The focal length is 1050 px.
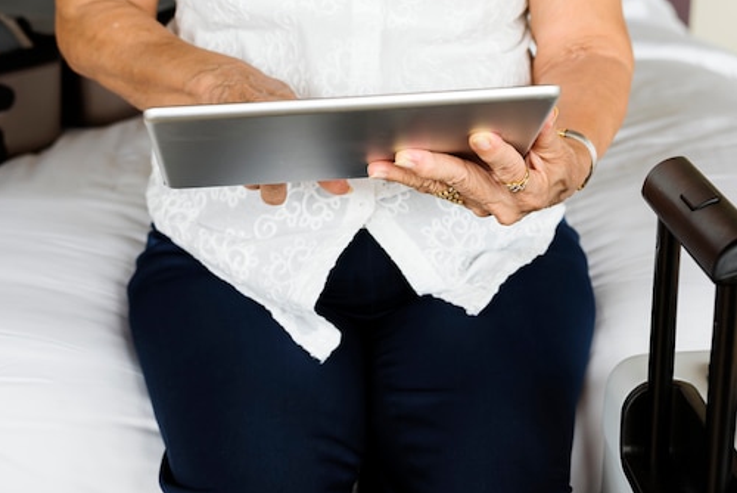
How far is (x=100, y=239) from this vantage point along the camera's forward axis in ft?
3.89

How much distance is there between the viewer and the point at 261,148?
0.71 m

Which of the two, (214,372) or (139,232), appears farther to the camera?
(139,232)

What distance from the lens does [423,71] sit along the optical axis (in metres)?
0.97

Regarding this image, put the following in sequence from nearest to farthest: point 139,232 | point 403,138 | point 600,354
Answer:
point 403,138 → point 600,354 → point 139,232

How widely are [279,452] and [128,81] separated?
0.38 meters

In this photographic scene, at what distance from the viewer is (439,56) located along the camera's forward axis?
97cm

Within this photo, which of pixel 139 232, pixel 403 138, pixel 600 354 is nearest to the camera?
pixel 403 138

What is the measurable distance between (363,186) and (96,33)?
1.01 feet

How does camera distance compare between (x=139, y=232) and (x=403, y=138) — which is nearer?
(x=403, y=138)

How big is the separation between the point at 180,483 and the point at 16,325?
242 millimetres

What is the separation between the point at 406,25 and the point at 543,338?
12.1 inches

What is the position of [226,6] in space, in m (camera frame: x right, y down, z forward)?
(-0.13, -0.22, 0.97)

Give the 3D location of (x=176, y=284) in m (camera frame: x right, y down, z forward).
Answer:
(-0.17, 0.03, 0.96)

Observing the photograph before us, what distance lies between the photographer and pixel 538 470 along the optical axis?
0.86 m

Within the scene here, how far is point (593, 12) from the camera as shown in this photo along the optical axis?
102 centimetres

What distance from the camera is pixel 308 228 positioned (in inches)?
36.8

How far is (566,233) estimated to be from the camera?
1.04 metres

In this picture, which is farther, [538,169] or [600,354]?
[600,354]

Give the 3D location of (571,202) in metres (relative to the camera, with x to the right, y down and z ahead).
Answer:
(0.26, -0.05, 1.32)

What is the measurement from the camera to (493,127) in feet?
2.30

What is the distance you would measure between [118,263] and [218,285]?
258 millimetres

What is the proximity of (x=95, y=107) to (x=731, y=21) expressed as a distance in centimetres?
186
